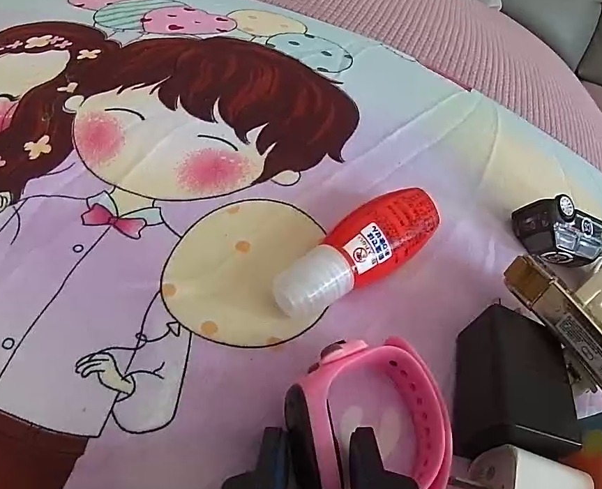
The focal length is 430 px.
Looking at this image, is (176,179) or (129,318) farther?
(176,179)

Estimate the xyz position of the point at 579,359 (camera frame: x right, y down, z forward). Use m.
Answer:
(0.105, 0.039, 0.133)

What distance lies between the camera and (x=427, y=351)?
0.150m

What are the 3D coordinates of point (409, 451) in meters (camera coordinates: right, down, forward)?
(0.035, 0.064, 0.121)

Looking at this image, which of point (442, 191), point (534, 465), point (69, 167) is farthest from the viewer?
point (442, 191)

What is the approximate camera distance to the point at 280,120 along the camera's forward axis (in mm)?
206

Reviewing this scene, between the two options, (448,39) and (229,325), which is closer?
(229,325)

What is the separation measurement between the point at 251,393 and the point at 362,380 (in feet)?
0.118

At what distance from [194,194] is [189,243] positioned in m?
0.024

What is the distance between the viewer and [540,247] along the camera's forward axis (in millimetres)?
196

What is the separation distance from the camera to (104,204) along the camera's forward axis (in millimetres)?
156

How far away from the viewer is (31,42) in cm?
20.8

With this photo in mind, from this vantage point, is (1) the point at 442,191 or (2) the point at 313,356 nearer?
(2) the point at 313,356

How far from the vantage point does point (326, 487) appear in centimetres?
9.5

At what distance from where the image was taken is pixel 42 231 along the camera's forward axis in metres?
0.141

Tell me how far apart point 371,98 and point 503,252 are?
4.68 inches

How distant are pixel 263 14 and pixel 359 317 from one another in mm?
258

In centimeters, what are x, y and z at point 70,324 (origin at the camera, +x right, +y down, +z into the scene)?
(-7.4, 2.3, 12.2)

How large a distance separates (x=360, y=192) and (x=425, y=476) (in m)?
0.121

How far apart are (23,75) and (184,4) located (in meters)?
0.144

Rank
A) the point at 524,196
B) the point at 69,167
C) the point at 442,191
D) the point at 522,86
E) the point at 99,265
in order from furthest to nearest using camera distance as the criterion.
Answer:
the point at 522,86, the point at 524,196, the point at 442,191, the point at 69,167, the point at 99,265

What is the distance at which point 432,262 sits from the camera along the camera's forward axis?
177 mm

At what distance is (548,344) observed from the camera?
0.140 metres
